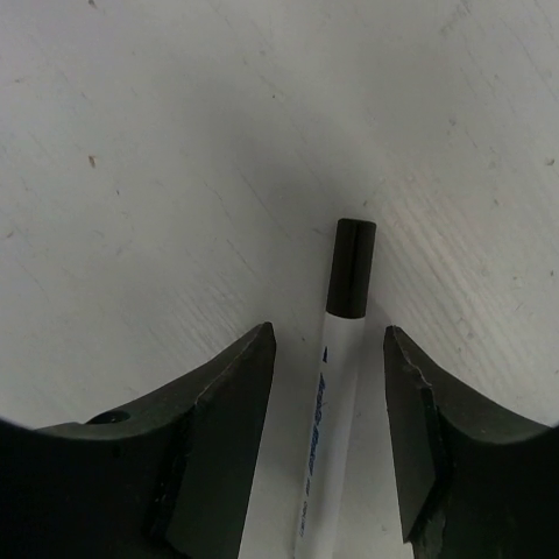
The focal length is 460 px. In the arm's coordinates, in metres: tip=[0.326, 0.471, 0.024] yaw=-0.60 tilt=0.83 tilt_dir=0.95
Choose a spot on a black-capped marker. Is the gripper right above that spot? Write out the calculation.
Black-capped marker: pixel (339, 372)
Spot straight below the gripper: (328, 337)
Error right in the image ≈ 0.004 m
Error up in the image ≈ -0.009 m
Image right, in the arm's axes = (cos(yaw), sin(yaw)) = (cos(-0.60), sin(-0.60)) = (0.825, -0.565)
Image up, in the arm's axes = (-sin(yaw), cos(yaw)) = (0.565, 0.825)
Move = error right × image right + error up × image up = 0.004 × (0.825, -0.565) + (-0.009) × (0.565, 0.825) = (-0.002, -0.010) m
Target = tip + move = (0.326, 0.471) + (-0.002, -0.010) = (0.324, 0.461) m
Length of the move = √((-0.002)² + (-0.010)²) = 0.010 m
Lined up (within 0.02 m)? 0.010 < 0.02, so yes
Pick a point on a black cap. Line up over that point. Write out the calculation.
Black cap: pixel (351, 269)
Spot straight below the gripper: (328, 337)
Error right in the image ≈ 0.007 m
Error up in the image ≈ 0.023 m
Image right, in the arm's axes = (cos(yaw), sin(yaw)) = (cos(-0.60), sin(-0.60)) = (0.825, -0.565)
Image up, in the arm's axes = (-sin(yaw), cos(yaw)) = (0.565, 0.825)
Move = error right × image right + error up × image up = 0.007 × (0.825, -0.565) + 0.023 × (0.565, 0.825) = (0.019, 0.015) m
Target = tip + move = (0.326, 0.471) + (0.019, 0.015) = (0.345, 0.486) m
Length of the move = √(0.019² + 0.015²) = 0.024 m
Lined up to begin with (within 0.02 m)? 0.024 ≥ 0.02, so no
